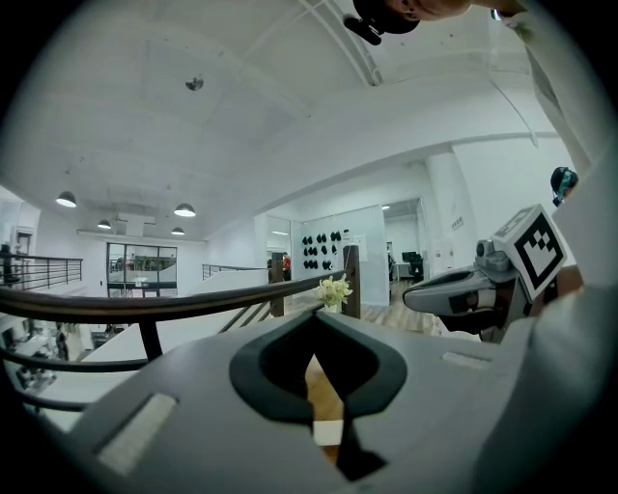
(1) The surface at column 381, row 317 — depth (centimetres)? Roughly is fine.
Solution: That's 235 centimetres.
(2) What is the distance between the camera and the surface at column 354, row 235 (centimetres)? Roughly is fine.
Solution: It's roughly 348 centimetres from the lens.
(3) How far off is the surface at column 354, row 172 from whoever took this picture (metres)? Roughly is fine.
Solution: It's 1.58 metres away.
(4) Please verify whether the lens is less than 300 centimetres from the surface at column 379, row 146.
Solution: Yep.
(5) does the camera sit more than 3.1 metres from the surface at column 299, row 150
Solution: Nope.
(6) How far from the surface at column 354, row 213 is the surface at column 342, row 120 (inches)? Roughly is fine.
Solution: I get 88 inches.
